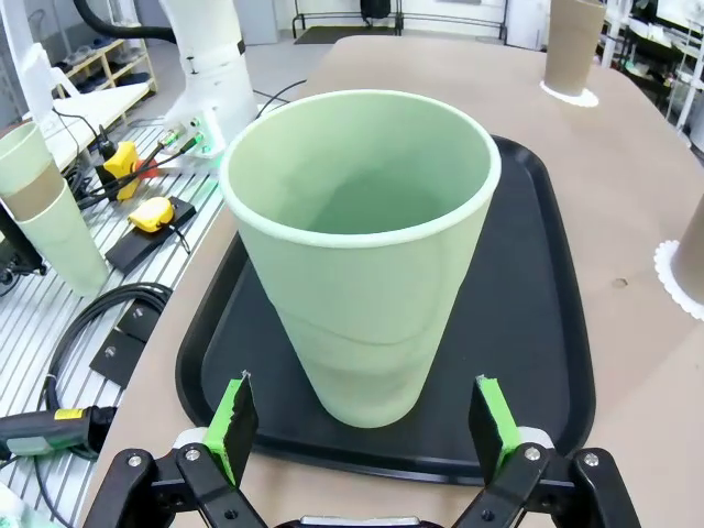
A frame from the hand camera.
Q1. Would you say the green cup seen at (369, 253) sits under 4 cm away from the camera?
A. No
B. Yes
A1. A.

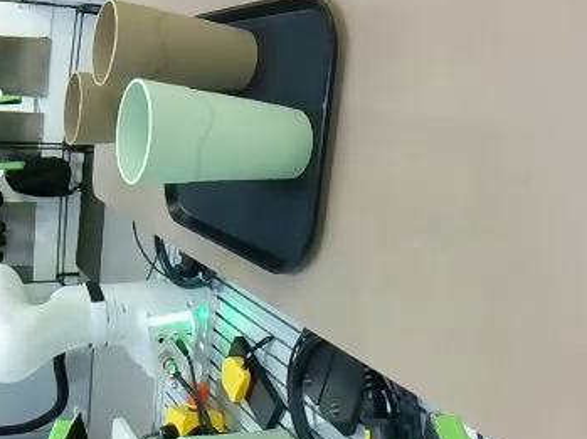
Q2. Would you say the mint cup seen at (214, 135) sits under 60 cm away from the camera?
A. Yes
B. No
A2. A.

